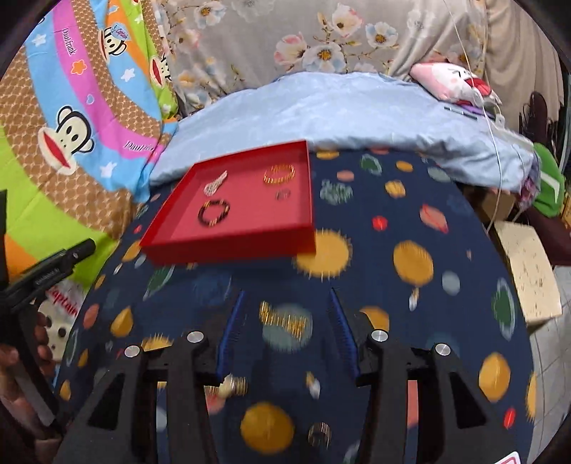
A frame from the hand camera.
The distance from the camera to the cloth at x=409, y=232 comes out to two hundred fifty-one millimetres.
Looking through the camera, the red tray at x=228, y=246 is about two hundred forty-nine millimetres away.
From where the picture was taken, the light blue blanket at x=321, y=107 is about five hundred ninety-five millimetres away.
